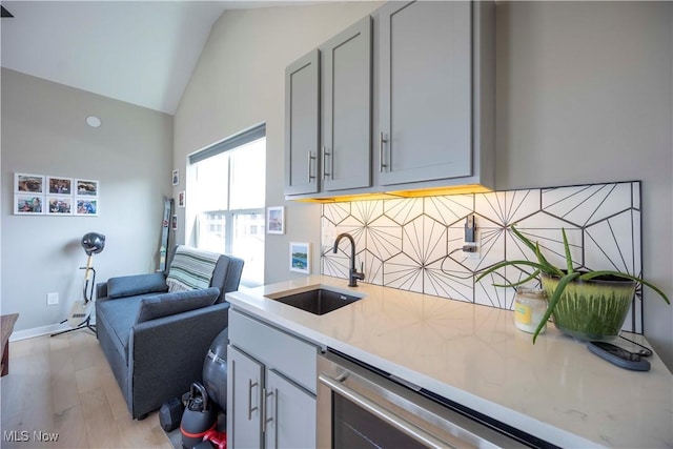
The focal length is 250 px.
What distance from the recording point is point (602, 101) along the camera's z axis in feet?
2.87

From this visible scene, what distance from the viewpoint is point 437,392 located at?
0.58 metres

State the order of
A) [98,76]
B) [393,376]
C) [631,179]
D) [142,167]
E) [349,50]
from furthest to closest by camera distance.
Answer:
[142,167]
[98,76]
[349,50]
[631,179]
[393,376]

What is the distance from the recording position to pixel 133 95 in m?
3.25

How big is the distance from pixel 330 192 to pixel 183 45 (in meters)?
3.07

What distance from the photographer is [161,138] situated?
3.62m

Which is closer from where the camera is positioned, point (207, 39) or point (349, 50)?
point (349, 50)

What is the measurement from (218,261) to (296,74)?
5.33ft

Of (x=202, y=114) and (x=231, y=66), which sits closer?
(x=231, y=66)

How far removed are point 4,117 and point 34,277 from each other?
1677 millimetres

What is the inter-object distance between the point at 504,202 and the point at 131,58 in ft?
13.0

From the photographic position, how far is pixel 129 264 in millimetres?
3344

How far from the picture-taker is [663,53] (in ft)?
2.59

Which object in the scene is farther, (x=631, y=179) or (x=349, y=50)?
(x=349, y=50)

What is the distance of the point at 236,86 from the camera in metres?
2.52

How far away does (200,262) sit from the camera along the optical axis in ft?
7.89

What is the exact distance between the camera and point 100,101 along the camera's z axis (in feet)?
10.3

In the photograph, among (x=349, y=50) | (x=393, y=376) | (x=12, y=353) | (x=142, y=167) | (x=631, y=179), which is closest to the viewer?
(x=393, y=376)

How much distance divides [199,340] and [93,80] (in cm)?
335

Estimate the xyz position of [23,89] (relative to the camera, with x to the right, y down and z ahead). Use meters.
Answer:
(-3.31, -1.42, 2.69)

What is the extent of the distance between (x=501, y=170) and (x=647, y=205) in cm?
43

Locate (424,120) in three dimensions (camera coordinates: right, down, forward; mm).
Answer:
(344, -408, 995)

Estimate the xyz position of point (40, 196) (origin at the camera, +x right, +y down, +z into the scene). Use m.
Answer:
(-3.21, -0.31, 2.76)
